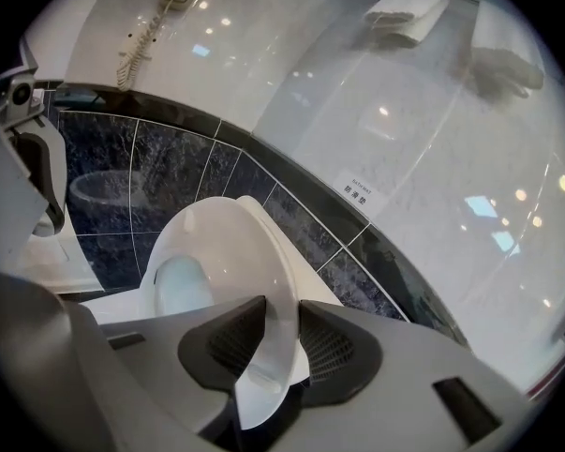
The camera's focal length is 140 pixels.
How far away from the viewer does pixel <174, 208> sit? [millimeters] Depth: 454 mm.
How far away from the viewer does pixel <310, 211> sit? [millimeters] Depth: 303 mm.
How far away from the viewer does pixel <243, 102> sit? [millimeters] Depth: 343 mm.
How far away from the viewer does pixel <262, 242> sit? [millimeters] Depth: 118 mm.
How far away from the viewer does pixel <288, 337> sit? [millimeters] Depth: 97 mm.
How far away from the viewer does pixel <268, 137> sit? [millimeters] Depth: 383 mm.
